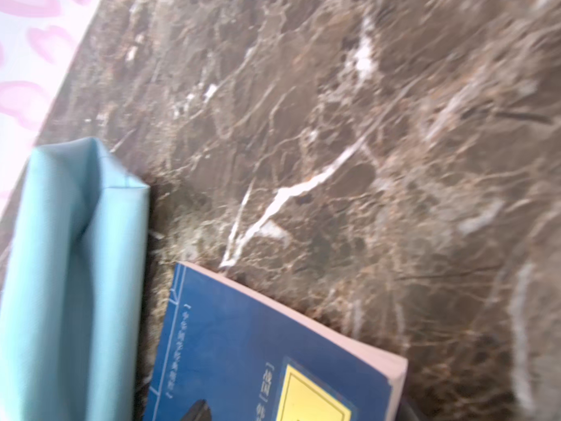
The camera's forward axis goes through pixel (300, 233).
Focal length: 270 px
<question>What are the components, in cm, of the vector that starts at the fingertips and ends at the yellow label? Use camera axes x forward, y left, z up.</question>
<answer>(0.1, -0.5, -0.8)</answer>
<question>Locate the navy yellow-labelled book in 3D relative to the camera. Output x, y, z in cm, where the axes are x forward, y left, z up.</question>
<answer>(10.0, 0.0, -5.2)</answer>
